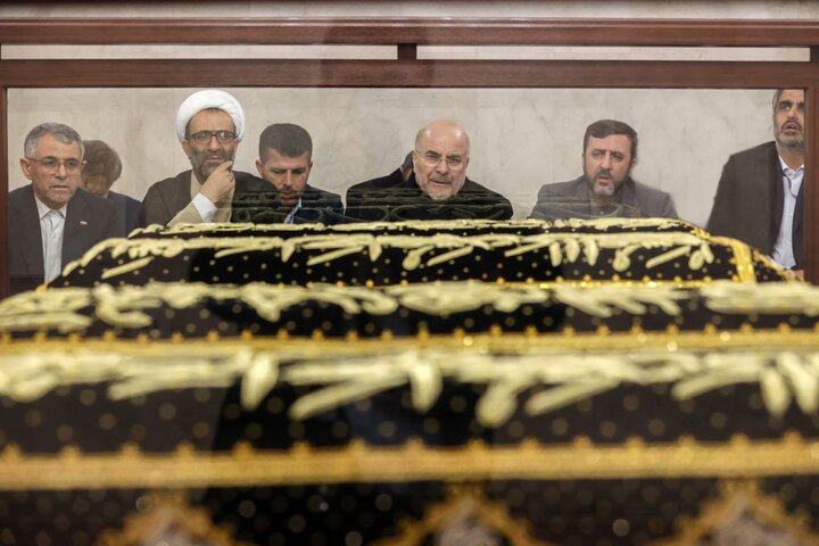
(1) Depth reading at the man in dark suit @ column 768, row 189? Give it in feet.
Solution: 12.0 feet
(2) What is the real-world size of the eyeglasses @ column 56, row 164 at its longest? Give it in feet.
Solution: 0.5 feet
